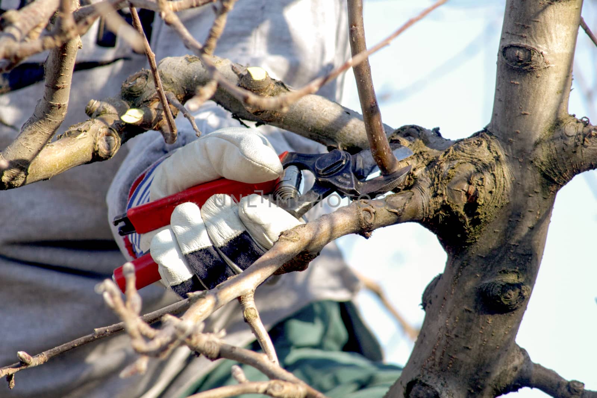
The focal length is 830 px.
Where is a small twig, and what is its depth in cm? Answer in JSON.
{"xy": [156, 81], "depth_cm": 51.2}
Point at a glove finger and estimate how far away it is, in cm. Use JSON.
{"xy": [216, 162], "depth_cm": 56.4}
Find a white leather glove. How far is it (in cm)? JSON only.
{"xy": [220, 216], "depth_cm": 54.9}
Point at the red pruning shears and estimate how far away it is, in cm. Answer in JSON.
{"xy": [282, 189], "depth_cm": 56.8}
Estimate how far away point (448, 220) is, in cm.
56.6
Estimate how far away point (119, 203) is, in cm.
71.4
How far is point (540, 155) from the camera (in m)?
0.560
